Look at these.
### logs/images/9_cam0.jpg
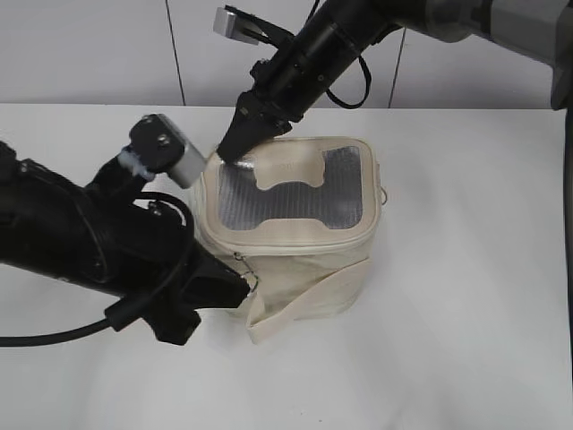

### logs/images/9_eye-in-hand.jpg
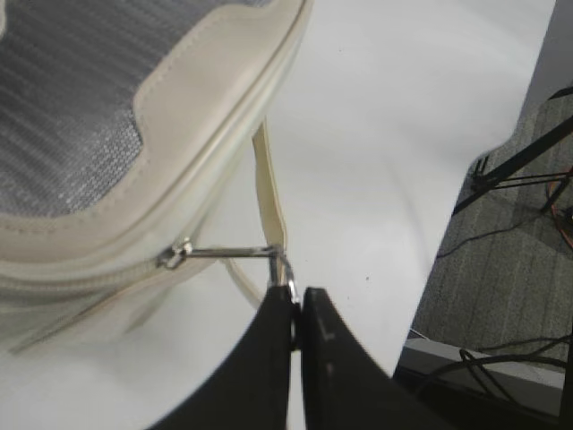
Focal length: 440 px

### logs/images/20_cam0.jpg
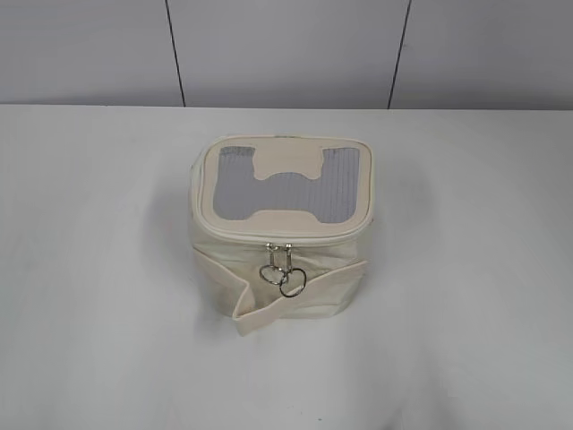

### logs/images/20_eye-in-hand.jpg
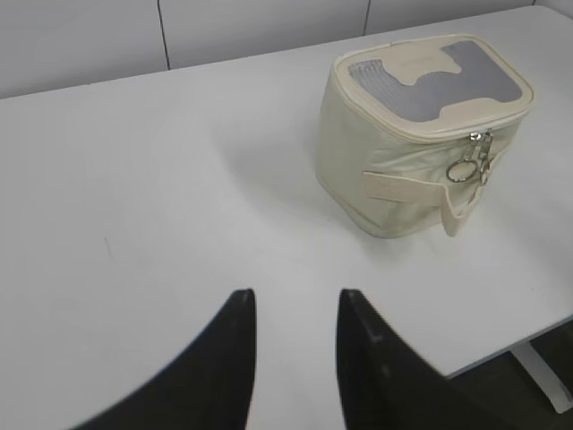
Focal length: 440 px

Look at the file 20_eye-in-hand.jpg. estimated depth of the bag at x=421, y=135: 368 mm
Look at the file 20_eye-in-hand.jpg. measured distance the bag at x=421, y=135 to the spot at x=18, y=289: 382 mm
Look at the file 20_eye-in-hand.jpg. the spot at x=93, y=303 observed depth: 396 mm
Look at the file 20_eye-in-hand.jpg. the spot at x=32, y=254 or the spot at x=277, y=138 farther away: the spot at x=277, y=138
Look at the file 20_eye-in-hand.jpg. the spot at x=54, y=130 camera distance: 569 mm
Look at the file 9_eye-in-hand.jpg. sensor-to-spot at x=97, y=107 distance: 120 mm
